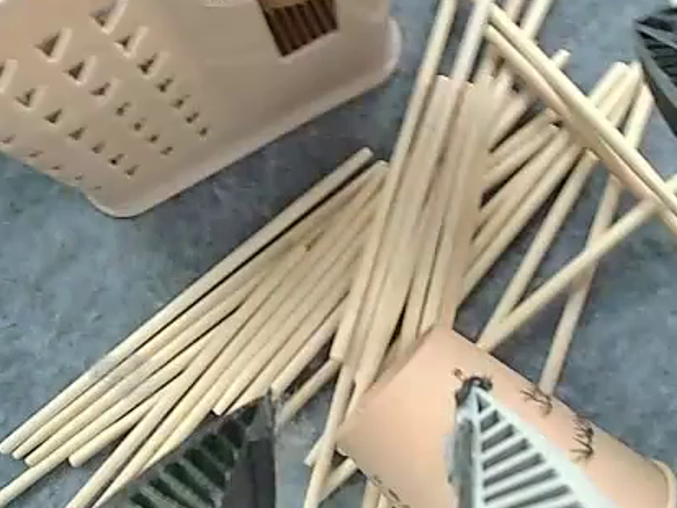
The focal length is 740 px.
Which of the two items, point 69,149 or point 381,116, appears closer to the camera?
point 69,149

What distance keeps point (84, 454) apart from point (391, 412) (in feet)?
0.472

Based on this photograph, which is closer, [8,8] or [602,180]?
[8,8]

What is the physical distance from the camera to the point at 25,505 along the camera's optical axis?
11.57 inches

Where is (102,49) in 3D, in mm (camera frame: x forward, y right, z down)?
(197, -62, -54)

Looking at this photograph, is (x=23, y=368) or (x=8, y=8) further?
(x=23, y=368)

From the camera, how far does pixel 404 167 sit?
0.930 ft

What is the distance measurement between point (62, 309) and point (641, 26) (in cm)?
23.6

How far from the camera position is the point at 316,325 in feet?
0.923

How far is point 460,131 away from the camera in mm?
284

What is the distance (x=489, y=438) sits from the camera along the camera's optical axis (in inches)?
4.50

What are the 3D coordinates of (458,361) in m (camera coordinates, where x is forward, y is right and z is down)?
(0.216, 0.035, 0.032)

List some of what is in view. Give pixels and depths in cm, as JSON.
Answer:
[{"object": "tipped cup", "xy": [623, 485], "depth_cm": 20.8}]

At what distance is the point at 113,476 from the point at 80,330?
61mm

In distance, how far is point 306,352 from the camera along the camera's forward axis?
280mm

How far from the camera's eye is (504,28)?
0.936ft

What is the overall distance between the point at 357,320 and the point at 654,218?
0.382 feet

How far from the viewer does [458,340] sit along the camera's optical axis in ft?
0.739
